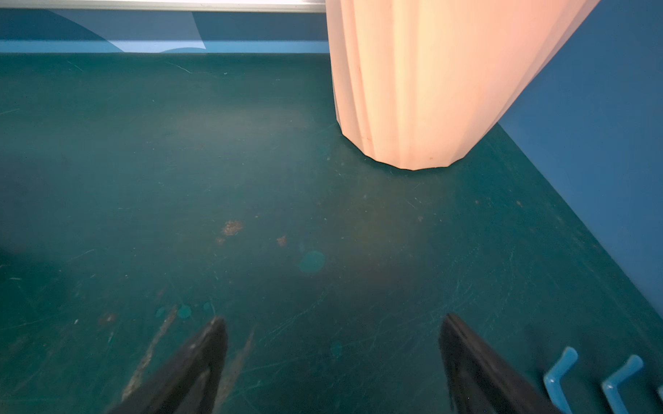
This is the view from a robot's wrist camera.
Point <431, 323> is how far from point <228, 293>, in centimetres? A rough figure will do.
14
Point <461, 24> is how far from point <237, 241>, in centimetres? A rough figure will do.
19
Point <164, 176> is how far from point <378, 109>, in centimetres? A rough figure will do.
20
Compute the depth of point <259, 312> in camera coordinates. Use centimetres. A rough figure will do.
16
